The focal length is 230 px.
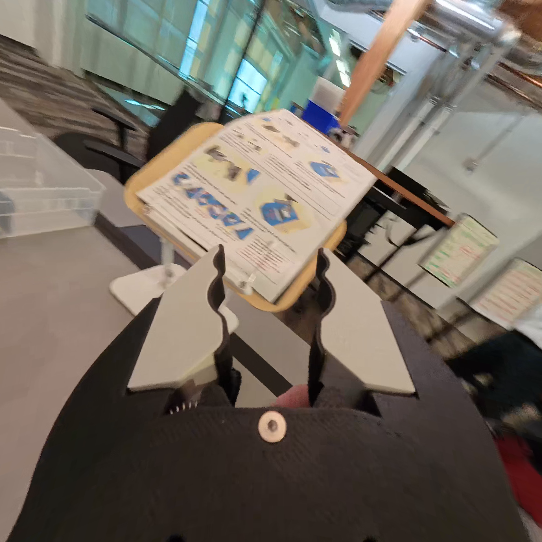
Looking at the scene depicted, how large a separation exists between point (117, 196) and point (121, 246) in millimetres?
229

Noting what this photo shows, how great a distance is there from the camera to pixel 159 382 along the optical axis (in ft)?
0.203

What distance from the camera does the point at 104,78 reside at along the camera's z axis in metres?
4.035

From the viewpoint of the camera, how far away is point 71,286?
388mm

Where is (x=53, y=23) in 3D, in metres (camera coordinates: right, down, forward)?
(-3.083, -3.503, 3.219)

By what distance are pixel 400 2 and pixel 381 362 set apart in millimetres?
2992

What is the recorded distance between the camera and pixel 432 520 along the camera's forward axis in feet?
0.125

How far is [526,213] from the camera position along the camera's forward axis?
3.300 meters

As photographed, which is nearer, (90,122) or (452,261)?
(452,261)

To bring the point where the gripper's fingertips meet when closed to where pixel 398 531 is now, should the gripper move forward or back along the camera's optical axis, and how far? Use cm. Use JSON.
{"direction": "back", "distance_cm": 11.5}

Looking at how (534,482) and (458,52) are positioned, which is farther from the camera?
(458,52)

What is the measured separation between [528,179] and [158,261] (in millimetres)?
4872

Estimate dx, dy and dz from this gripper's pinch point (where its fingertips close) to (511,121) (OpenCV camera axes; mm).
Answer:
(3274, -2015, 2941)

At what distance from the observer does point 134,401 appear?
0.058 meters

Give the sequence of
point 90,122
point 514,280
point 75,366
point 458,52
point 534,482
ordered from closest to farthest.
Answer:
1. point 75,366
2. point 514,280
3. point 534,482
4. point 458,52
5. point 90,122

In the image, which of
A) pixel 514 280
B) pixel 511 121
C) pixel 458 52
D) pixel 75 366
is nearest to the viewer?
pixel 75 366

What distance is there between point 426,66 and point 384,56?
145.9cm

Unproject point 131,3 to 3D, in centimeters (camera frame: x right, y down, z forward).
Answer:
(-236.9, -453.6, 385.2)

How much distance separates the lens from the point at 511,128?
3.113 m

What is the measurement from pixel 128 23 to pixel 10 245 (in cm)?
596.6

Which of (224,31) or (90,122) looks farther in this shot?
(224,31)

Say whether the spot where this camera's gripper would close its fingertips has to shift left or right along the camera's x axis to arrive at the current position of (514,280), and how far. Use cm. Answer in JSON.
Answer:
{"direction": "right", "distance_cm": 122.5}

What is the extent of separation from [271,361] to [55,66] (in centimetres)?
557.9

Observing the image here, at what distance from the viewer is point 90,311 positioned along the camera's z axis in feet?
1.229

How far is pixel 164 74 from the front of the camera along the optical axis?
176.57 inches

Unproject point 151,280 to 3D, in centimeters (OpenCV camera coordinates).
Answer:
(-25.3, 2.0, 48.1)

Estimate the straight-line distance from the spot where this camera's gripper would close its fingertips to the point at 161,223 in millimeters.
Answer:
262
